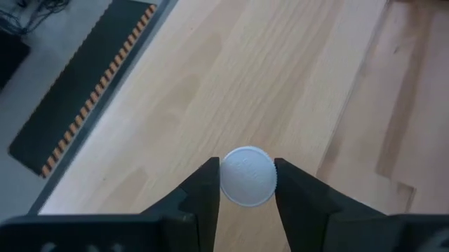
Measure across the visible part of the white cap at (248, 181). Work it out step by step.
True size ~ 2.5 cm
Edge pixels: (248, 146), (248, 206)
Size in the image = 206 - 146 = 60 px
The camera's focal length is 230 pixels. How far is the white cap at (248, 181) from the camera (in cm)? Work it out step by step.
Depth = focal length * true size / size in the image = 230 * 2.5 / 60 = 9.6 cm
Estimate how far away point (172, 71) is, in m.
0.213
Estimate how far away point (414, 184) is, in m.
0.257
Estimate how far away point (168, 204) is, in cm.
6.3
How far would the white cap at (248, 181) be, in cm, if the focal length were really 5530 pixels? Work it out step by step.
Depth = focal length * true size / size in the image = 5530 * 2.5 / 60 = 230.4 cm
